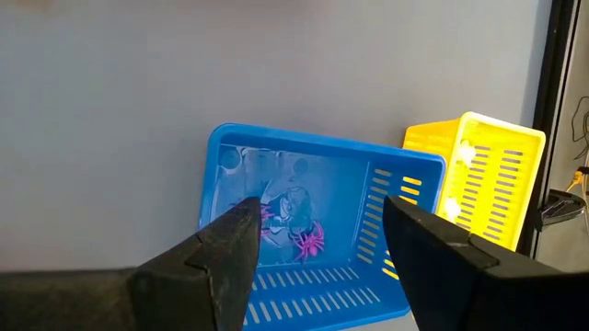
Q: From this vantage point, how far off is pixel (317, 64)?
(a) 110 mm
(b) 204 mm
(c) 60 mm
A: b
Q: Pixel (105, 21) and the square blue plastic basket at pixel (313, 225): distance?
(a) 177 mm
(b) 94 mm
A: a
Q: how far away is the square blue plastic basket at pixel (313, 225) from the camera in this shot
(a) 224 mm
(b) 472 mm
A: a
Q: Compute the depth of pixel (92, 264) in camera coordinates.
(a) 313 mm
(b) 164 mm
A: b
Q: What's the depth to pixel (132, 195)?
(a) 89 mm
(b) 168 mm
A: b
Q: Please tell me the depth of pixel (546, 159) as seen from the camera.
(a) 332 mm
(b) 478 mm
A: a
